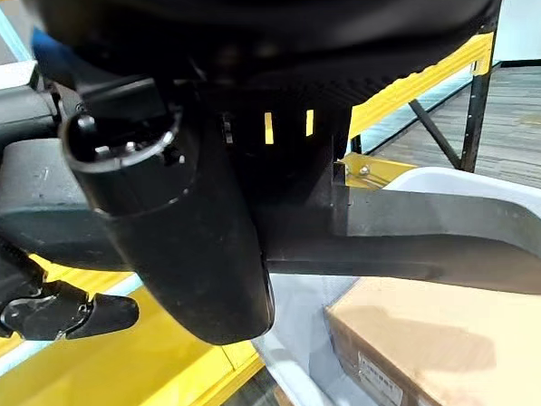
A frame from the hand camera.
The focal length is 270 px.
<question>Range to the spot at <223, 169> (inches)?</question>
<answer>I'd estimate 2.6 inches.</answer>
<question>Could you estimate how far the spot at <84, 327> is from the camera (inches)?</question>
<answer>6.1 inches.</answer>
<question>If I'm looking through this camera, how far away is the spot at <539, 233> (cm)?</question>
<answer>I'd say 9.6 centimetres.</answer>
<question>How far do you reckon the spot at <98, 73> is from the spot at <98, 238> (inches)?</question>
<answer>Around 2.3 inches, point to point.</answer>
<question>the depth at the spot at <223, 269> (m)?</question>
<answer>That's 0.073 metres.</answer>
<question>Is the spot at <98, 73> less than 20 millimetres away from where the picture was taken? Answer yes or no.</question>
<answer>no</answer>
